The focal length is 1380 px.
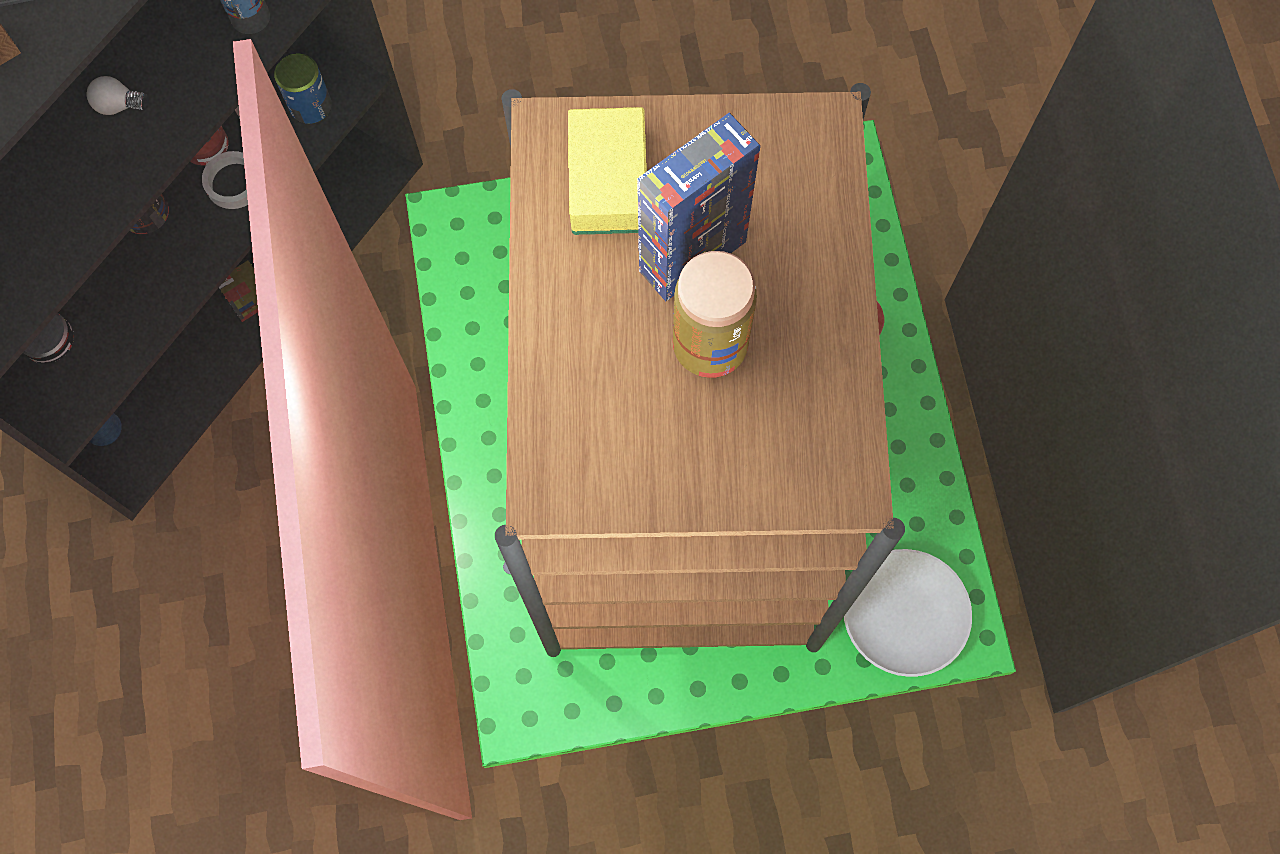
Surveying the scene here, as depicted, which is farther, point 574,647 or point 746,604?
point 574,647

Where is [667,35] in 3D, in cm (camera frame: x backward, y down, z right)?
(-283.8, -80.3, 5.6)

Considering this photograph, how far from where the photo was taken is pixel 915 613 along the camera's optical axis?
5.579 feet

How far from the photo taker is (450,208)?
188.2 cm

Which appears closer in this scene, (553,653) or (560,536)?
(560,536)

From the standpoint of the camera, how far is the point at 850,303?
3.928ft

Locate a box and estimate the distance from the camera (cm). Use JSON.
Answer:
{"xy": [696, 202], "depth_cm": 106.0}

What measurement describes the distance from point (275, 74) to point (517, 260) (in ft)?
4.237

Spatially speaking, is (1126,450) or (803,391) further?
(1126,450)

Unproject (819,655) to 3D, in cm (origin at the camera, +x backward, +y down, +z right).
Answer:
(-168.9, 27.9, 21.9)

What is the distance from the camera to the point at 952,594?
1.693 m

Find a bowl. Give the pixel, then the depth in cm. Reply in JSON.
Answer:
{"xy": [911, 615], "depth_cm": 170.0}

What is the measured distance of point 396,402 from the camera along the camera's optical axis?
2.277 m

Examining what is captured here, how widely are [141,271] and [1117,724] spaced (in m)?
1.838

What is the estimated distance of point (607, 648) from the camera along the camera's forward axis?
169.2cm

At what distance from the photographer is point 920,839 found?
2342 millimetres

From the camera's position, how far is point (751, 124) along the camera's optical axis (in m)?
1.253

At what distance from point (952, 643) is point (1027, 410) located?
0.717 m

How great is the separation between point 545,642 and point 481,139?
1.452 metres
